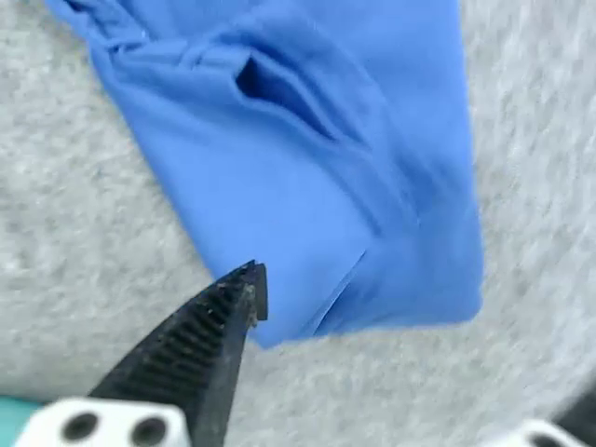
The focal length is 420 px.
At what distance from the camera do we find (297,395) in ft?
0.824

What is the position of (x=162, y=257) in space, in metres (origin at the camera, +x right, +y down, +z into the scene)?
(-0.062, 0.019, 0.200)

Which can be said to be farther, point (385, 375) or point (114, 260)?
point (385, 375)

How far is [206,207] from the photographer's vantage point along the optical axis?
7.04 inches

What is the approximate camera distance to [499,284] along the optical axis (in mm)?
228

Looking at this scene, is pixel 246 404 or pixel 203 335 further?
pixel 246 404

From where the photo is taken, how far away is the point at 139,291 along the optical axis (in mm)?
207

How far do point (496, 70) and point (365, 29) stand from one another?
0.205 ft

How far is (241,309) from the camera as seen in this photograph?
113 millimetres

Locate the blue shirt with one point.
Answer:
(307, 167)

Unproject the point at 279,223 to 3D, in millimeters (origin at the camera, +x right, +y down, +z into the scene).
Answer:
(-6, 3, 184)

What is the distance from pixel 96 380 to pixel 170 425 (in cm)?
18.8

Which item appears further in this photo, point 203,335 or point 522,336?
point 522,336

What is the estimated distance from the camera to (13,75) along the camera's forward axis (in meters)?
0.159

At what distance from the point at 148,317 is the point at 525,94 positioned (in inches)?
8.04

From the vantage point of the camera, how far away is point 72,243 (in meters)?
0.192

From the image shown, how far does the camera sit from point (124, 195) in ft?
0.606

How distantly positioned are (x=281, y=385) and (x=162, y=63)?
18.3cm
